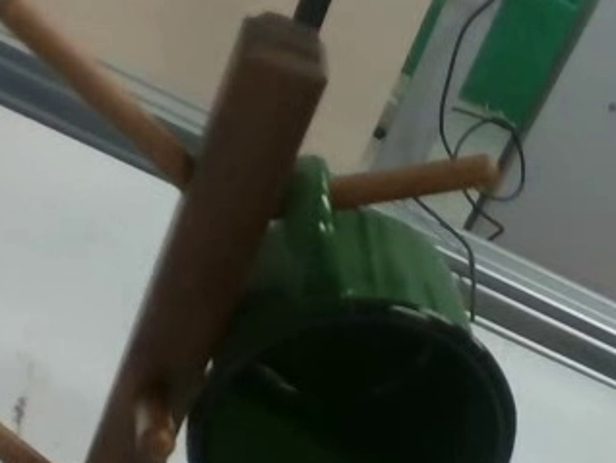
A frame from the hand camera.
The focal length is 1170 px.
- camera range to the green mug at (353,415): 386 mm
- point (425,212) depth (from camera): 1066 mm
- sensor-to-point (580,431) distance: 777 mm
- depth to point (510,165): 1212 mm
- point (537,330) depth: 1016 mm
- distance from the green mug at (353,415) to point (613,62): 841 mm
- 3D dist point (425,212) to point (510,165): 186 mm
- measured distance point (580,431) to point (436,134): 479 mm
